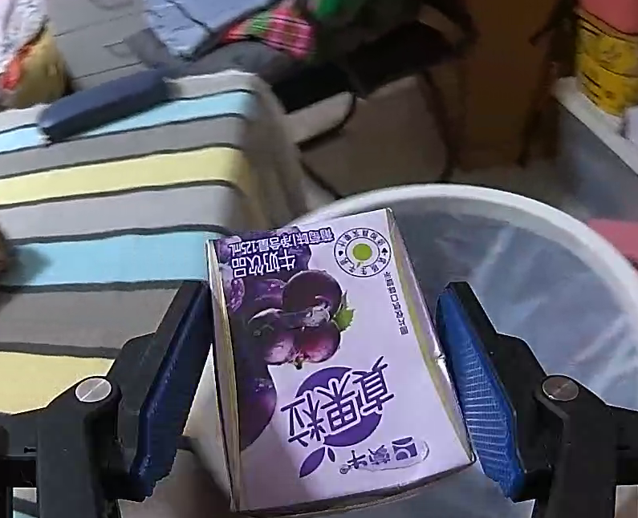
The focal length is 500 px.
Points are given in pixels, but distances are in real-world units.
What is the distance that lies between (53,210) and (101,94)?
0.158m

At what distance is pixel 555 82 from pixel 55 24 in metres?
1.235

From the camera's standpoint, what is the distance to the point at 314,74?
0.689m

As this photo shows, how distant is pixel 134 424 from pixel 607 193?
0.981 metres

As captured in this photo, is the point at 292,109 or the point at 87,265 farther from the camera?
the point at 292,109

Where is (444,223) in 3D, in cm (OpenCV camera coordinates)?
(8.2, -2.2, 31.5)

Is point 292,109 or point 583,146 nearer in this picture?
point 292,109

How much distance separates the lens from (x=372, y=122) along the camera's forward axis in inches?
51.49

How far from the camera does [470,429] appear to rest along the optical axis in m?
0.090

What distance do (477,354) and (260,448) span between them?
46mm

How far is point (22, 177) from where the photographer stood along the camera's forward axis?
15.87 inches

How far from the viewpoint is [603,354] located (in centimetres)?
24.8

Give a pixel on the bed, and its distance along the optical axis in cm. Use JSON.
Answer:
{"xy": [107, 202], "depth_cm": 35.8}

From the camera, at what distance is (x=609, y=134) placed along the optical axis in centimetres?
77.5

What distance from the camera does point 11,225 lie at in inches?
13.82

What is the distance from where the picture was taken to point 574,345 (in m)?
0.277

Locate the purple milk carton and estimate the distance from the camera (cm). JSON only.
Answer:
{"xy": [331, 362], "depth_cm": 10.2}

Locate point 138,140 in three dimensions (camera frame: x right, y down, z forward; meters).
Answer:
(-0.165, -0.103, 0.420)
